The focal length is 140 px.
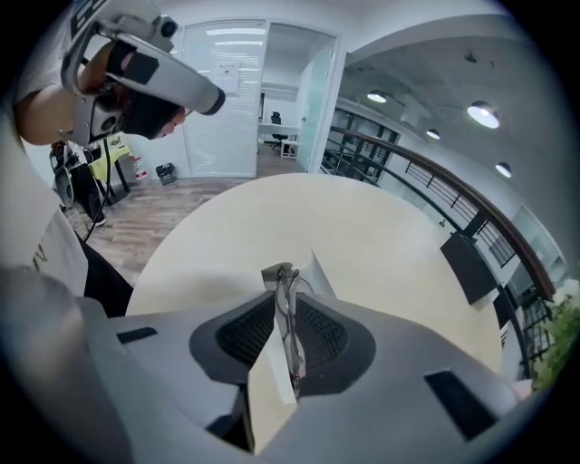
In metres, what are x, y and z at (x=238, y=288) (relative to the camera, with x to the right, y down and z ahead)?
(-0.069, 0.084, 0.174)

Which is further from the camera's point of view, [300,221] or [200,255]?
[300,221]

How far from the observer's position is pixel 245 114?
1.41 meters

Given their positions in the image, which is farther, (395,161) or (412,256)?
(395,161)

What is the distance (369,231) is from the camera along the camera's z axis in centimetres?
29.9

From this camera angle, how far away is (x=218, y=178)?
6.349ft

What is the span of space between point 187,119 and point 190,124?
0.301 ft

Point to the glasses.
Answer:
(286,291)

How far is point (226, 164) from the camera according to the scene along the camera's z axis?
1840 millimetres

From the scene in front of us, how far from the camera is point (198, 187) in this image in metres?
1.72

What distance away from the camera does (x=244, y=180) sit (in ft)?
6.48

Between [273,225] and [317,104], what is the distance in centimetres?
203.5

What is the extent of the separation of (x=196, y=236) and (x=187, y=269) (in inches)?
2.79

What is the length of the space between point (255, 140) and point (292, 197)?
1778mm

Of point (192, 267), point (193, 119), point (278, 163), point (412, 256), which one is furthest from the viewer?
point (278, 163)

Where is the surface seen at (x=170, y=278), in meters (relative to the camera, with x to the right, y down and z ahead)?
(-0.179, 0.078, 0.164)

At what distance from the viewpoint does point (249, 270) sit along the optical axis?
19.8cm

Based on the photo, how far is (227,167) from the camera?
1871mm
